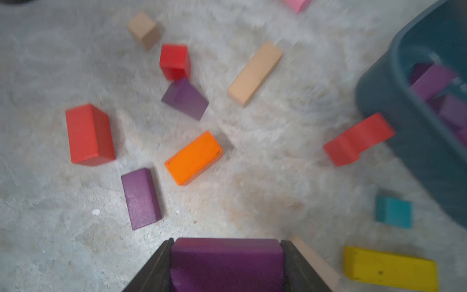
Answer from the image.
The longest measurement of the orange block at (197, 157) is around 58 mm.
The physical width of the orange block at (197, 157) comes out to 31 mm.
